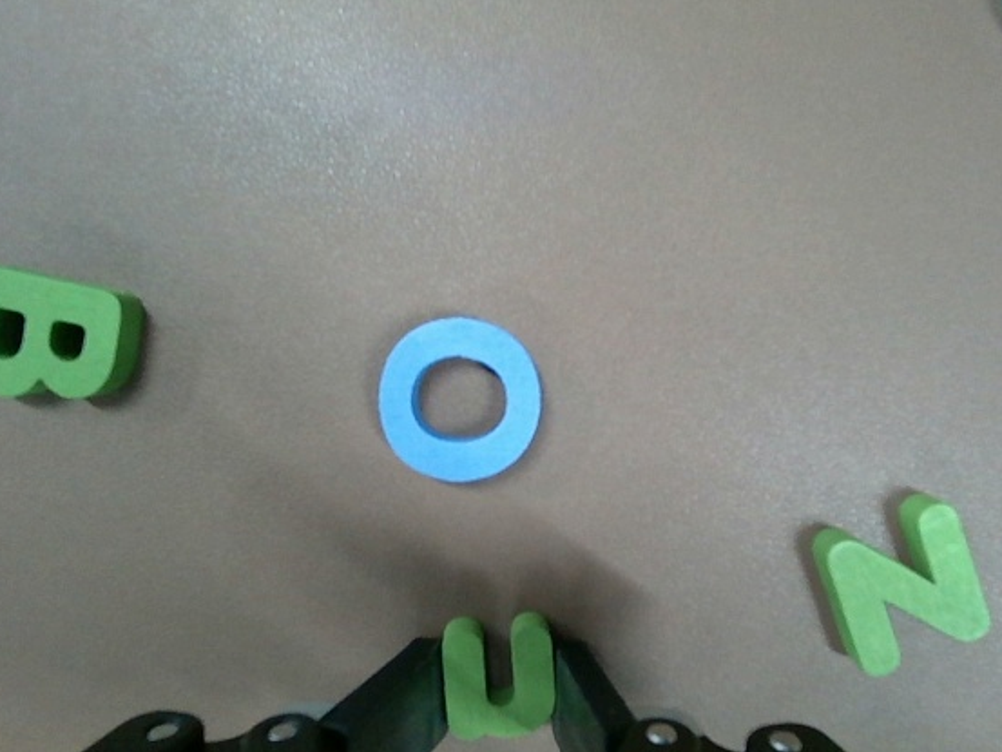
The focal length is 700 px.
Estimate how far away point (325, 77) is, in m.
0.14
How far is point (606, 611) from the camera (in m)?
0.15
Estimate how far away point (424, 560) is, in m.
0.15
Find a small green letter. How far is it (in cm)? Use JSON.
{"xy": [37, 334], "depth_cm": 13.5}
